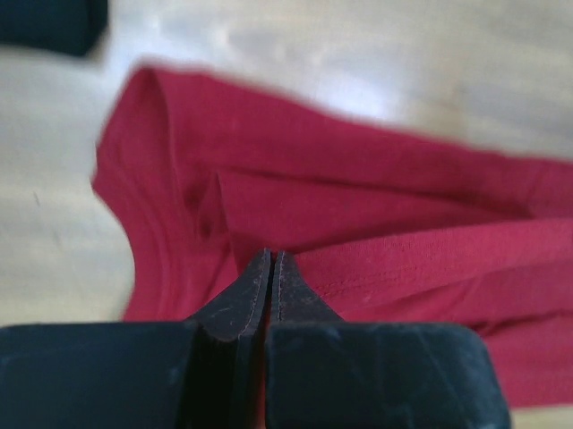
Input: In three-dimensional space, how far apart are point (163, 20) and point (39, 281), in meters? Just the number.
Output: 0.171
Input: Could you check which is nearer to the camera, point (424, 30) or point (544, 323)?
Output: point (424, 30)
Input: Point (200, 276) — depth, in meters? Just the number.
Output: 0.227
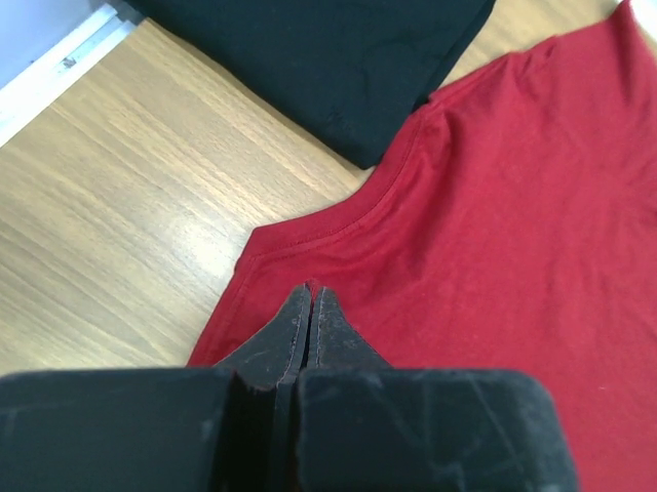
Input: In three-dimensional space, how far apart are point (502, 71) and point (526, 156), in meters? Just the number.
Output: 0.075
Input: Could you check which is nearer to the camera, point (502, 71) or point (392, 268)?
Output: point (392, 268)
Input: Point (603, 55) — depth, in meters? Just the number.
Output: 0.381
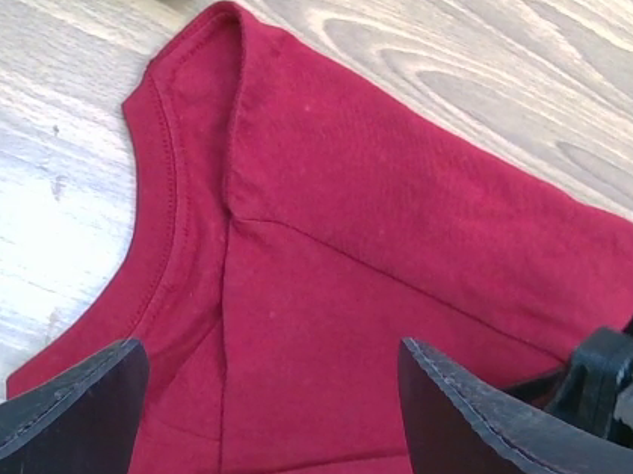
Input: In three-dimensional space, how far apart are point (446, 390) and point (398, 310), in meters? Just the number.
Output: 0.191
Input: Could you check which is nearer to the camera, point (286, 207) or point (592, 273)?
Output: point (286, 207)
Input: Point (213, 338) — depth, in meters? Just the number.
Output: 0.262
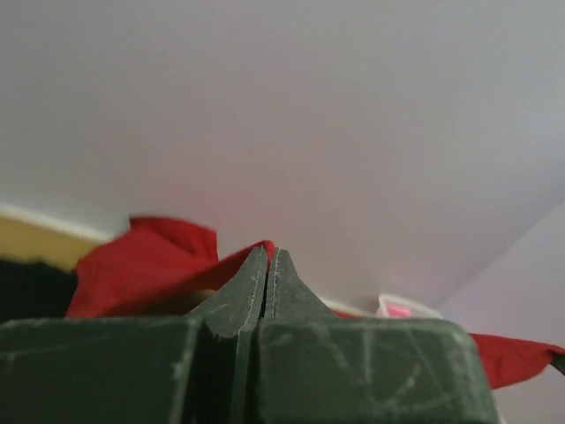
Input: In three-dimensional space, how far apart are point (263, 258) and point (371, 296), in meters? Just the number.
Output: 0.925
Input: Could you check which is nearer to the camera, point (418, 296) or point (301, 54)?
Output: point (301, 54)
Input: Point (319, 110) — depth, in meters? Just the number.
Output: 0.620
